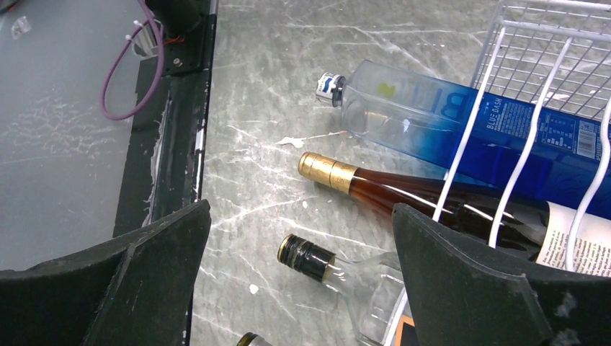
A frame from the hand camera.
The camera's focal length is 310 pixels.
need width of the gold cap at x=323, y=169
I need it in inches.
It's about 1.1 inches across.
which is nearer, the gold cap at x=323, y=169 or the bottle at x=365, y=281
Pretty sure it's the bottle.
